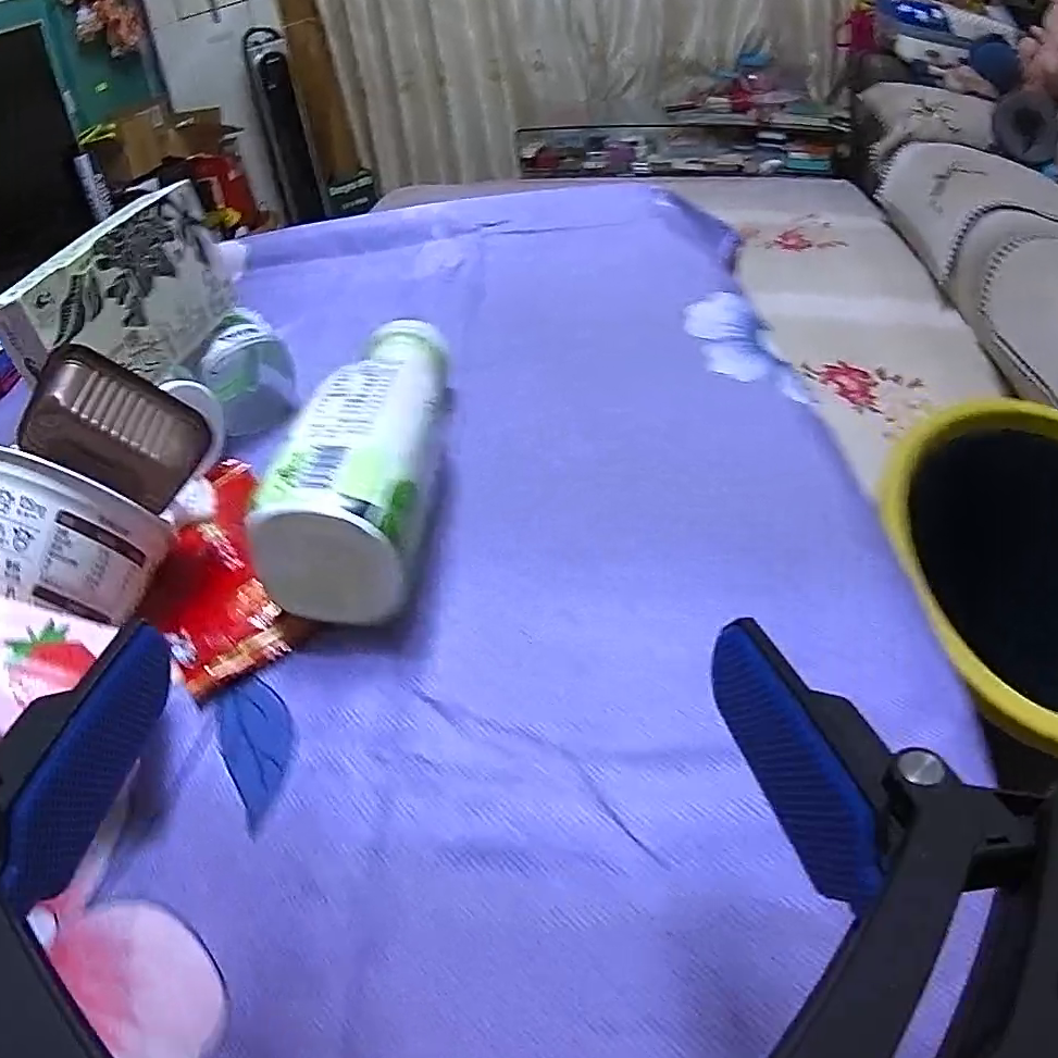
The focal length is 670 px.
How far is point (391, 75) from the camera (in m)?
2.594
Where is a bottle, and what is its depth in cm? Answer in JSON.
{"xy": [353, 471], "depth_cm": 20.0}
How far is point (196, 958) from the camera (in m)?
0.133
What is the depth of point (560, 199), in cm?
46.3
